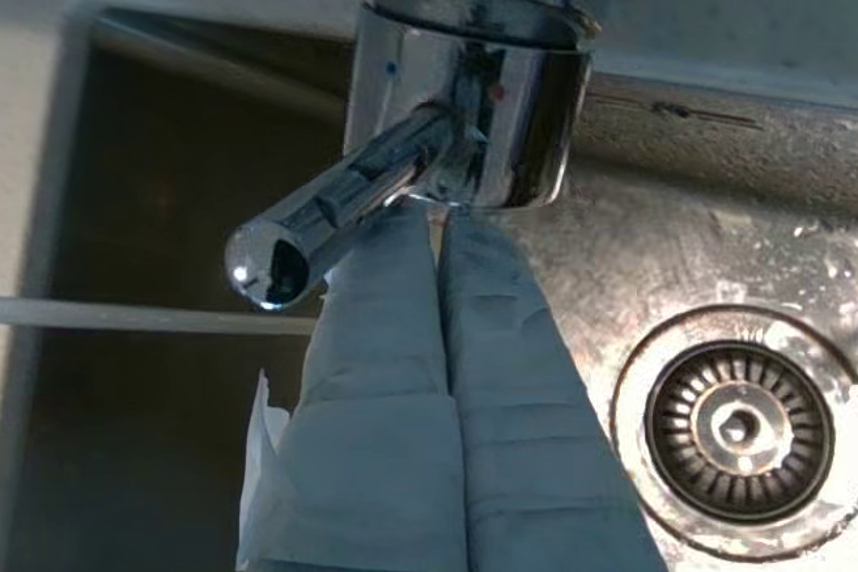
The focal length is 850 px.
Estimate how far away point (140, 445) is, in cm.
44.6
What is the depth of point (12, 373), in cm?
39.0
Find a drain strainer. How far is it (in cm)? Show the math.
Location: (742, 412)
Edges: (689, 313), (804, 549)
Span in pixels = sqrt((804 - 689)^2 + (549 - 313)^2) = 263 px
True span: about 11.7 cm
Distance from the camera = focal length * true span / span in pixels = 850 * 11.7 / 263 = 37.8 cm
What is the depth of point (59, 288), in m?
0.391
